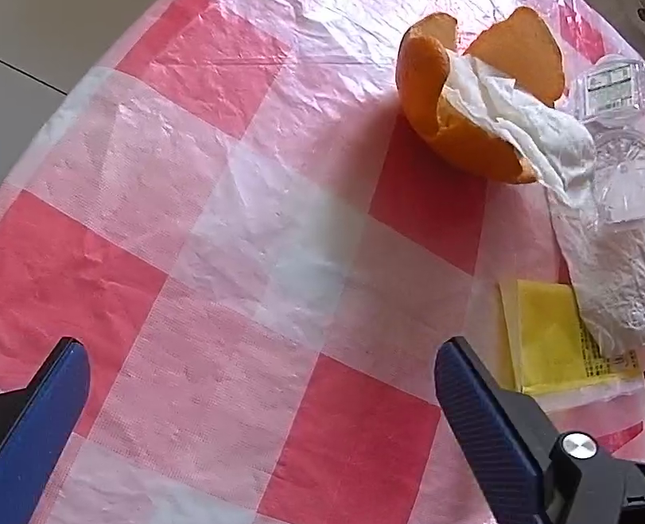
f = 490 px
Point column 20, row 128 is how far from the camera?
[a] 10.2 inches
[b] 21.2 inches
[c] 4.9 inches
[d] 44.0 inches
Answer:
b
Checking: how far is point column 557, row 32 from my camera right now?
[a] 5.2 inches
[b] 7.9 inches
[c] 12.2 inches
Answer:
c
distance camera point column 458, row 164
[a] 29.5 inches
[b] 15.0 inches
[c] 7.7 inches
[d] 57.8 inches
Answer:
c
Compute the depth of point column 102, row 277 in camera coordinates.
[a] 10.9 inches
[b] 5.4 inches
[c] 22.1 inches
[d] 44.8 inches
Answer:
b
